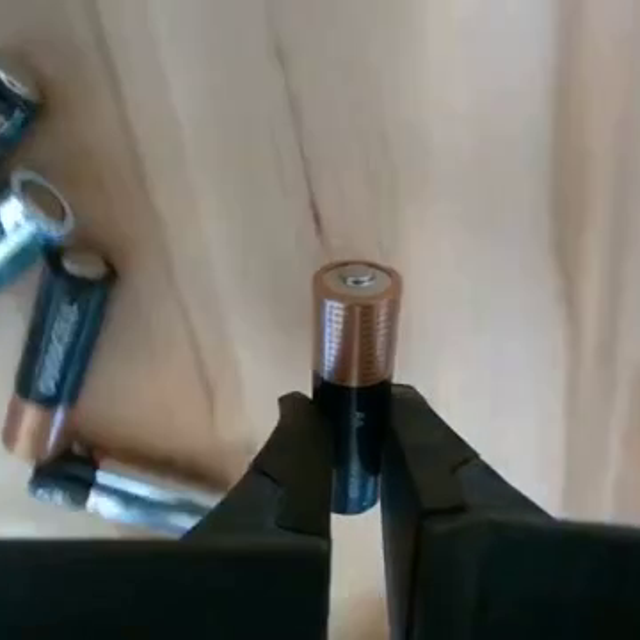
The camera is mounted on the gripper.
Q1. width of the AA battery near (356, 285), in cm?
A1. 1.2 centimeters

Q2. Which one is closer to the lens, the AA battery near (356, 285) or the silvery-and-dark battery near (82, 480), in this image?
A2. the AA battery

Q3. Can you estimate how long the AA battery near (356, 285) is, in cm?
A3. 3.9 centimeters

